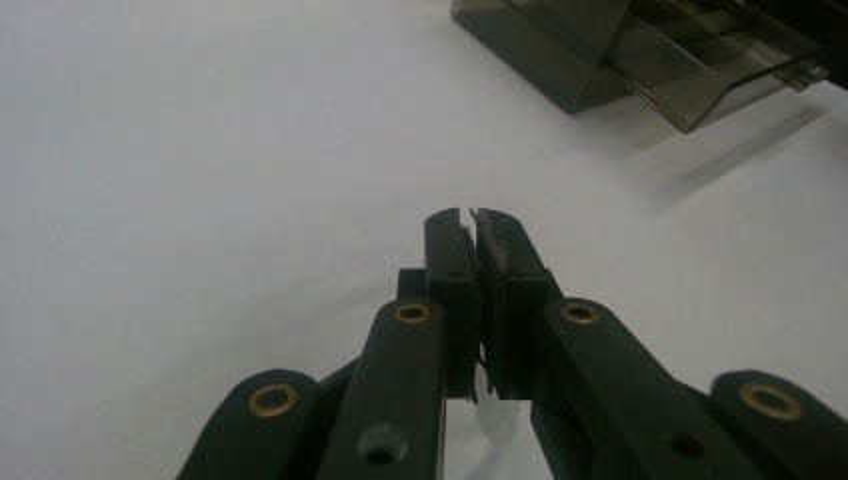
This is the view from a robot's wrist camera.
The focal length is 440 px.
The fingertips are 6 centimeters off the table.
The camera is 15 centimeters above the table.
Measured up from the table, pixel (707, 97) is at 5 centimeters.
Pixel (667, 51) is 6 centimeters above the table.
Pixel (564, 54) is 3 centimeters above the table.
